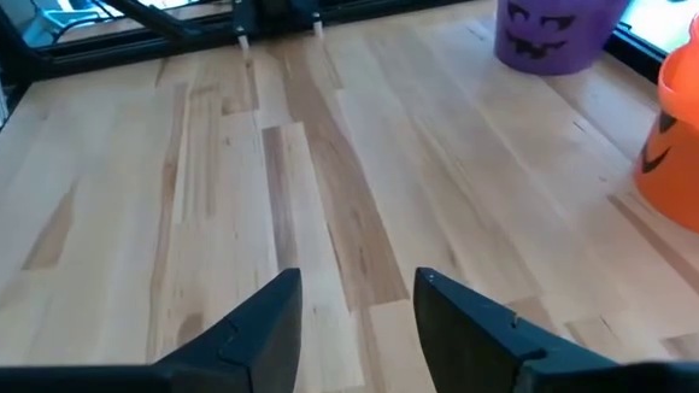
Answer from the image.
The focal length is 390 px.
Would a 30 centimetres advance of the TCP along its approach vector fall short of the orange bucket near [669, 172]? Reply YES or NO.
NO

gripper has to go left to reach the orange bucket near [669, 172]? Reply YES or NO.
NO

